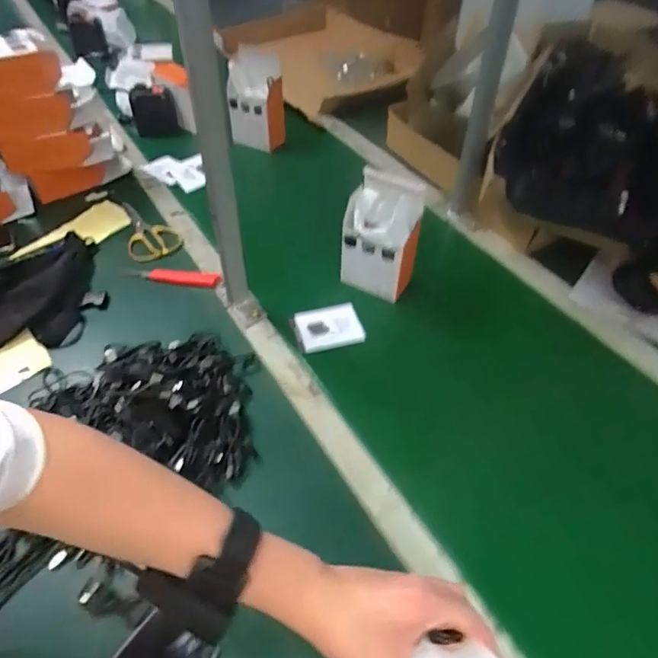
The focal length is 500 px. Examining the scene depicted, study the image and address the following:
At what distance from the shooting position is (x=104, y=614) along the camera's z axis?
47.6 cm

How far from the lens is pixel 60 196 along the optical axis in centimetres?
97.7

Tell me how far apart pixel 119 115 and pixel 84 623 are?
3.660 feet

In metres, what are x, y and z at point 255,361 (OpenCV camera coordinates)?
(-0.101, 0.045, 0.694)

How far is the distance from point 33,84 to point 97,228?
23.2cm

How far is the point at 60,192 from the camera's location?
3.176ft

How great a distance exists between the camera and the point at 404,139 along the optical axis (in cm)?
108.5

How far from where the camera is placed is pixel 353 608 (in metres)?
0.320

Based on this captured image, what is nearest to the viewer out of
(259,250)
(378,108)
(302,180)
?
(378,108)

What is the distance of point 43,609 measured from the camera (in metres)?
0.484

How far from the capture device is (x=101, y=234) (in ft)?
2.859

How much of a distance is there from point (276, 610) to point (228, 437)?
0.941ft

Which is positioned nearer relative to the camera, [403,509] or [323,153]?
[403,509]

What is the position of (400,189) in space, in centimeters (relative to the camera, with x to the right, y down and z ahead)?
(10.2, -20.0, 72.1)

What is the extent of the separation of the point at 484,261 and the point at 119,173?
70.2 centimetres

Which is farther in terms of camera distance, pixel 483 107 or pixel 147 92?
pixel 147 92

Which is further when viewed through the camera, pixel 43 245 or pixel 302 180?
pixel 302 180

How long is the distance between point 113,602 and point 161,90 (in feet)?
3.355

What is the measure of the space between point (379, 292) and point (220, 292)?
248 mm

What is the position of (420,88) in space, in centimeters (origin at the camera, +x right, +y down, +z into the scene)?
(18.3, -47.9, 100.4)

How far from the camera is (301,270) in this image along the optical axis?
6.441 feet

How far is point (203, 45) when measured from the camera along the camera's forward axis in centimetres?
75.3

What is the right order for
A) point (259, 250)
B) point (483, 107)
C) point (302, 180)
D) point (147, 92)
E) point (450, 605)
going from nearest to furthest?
point (450, 605)
point (483, 107)
point (147, 92)
point (302, 180)
point (259, 250)
